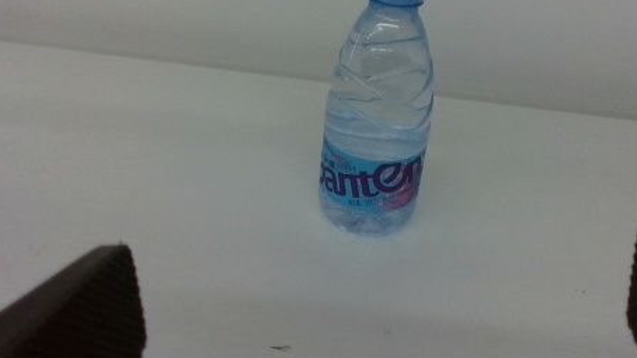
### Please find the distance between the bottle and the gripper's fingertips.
~23.1 cm

